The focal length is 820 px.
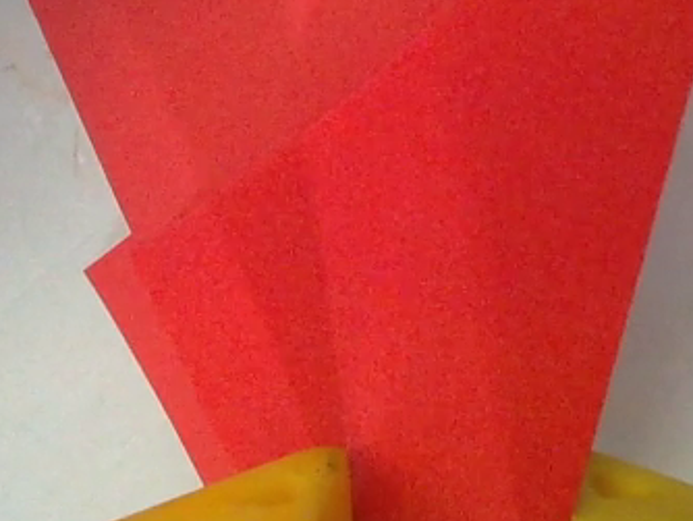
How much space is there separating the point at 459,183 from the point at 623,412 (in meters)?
0.040

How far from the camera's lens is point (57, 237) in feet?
0.396

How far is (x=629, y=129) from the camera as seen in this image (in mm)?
80

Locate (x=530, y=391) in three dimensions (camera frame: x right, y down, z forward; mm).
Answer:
(20, 14, 87)

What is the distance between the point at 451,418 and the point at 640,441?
0.096 feet

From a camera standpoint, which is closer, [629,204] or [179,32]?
[629,204]

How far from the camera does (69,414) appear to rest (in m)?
0.123

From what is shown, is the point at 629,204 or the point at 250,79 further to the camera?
the point at 250,79

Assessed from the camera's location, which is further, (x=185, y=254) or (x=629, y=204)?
(x=185, y=254)

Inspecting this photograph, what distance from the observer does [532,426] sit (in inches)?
3.43

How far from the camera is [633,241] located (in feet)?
0.267

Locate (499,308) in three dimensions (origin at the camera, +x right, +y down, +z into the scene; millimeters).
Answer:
(16, 5, 87)

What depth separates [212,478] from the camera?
4.62 inches

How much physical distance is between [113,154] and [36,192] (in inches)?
0.53

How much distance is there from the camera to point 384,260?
9.5 cm

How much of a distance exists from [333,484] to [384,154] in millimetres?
36

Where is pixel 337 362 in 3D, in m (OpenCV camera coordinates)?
(-0.001, 0.012, 0.101)

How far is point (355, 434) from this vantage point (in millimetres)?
100

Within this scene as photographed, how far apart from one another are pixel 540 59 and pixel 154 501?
81 millimetres

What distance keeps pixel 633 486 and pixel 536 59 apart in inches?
1.74

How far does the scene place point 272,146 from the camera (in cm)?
10.7
